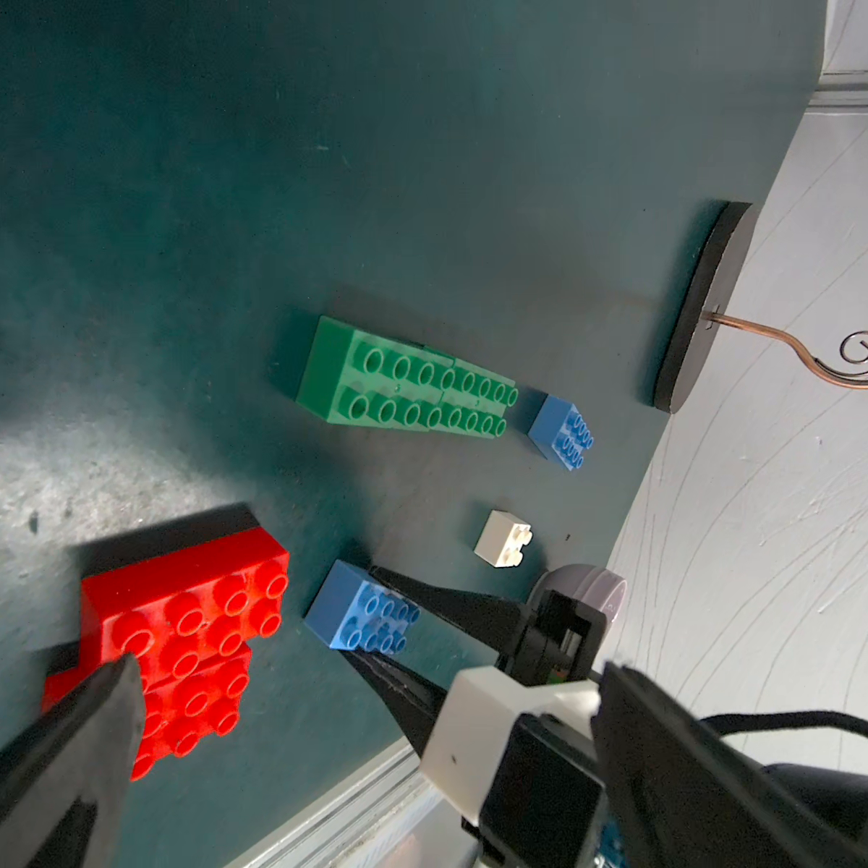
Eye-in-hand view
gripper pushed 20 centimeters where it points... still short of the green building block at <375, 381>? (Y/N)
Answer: N.
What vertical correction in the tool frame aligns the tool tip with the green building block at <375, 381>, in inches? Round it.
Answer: up 1
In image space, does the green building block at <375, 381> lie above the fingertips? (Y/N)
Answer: Y.
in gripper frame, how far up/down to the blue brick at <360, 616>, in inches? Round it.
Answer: down 4
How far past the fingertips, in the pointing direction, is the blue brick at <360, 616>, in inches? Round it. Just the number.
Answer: 4
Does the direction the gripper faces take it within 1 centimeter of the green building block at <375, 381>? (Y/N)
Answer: N.
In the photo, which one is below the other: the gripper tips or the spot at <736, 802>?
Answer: The spot at <736, 802>.
